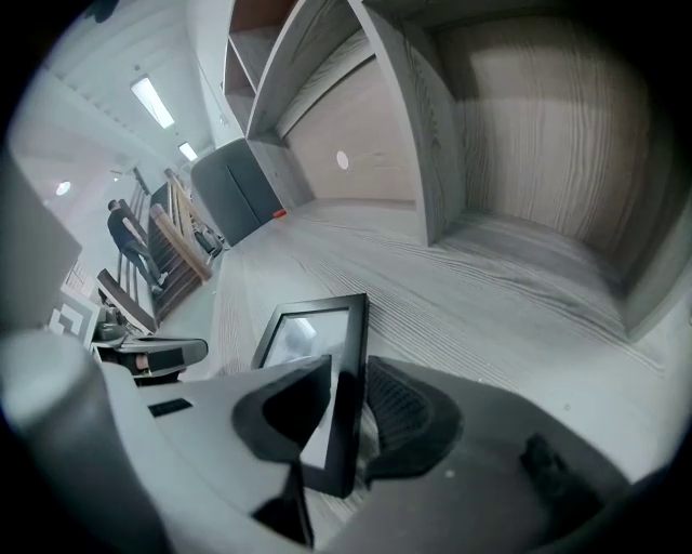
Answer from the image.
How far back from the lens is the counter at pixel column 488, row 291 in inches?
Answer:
4.8 inches.
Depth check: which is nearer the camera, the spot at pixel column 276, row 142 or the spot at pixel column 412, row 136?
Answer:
The spot at pixel column 412, row 136.
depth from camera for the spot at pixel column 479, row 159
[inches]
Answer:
6.4 inches.
